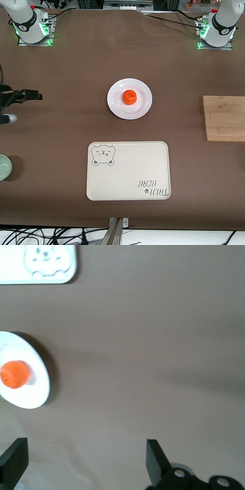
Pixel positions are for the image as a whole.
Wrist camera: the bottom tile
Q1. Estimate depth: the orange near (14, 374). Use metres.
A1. It's 0.502 m away.

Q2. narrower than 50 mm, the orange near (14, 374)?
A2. No

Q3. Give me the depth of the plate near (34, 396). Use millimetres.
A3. About 554 mm.

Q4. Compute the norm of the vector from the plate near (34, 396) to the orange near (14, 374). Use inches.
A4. Roughly 3.4 in in a straight line.

